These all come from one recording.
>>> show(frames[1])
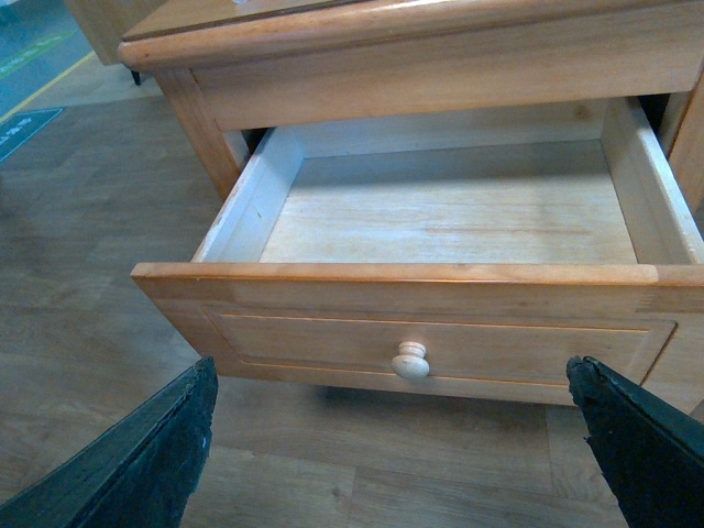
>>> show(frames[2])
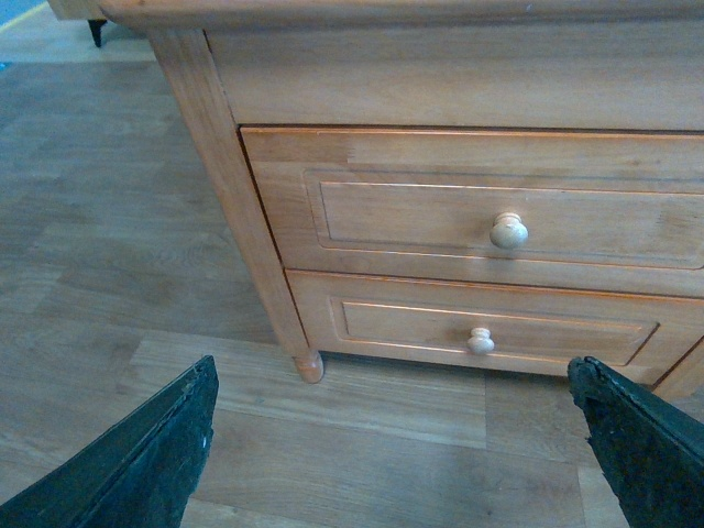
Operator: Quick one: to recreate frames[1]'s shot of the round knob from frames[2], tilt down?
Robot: no
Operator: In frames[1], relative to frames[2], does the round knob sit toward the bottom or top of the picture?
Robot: bottom
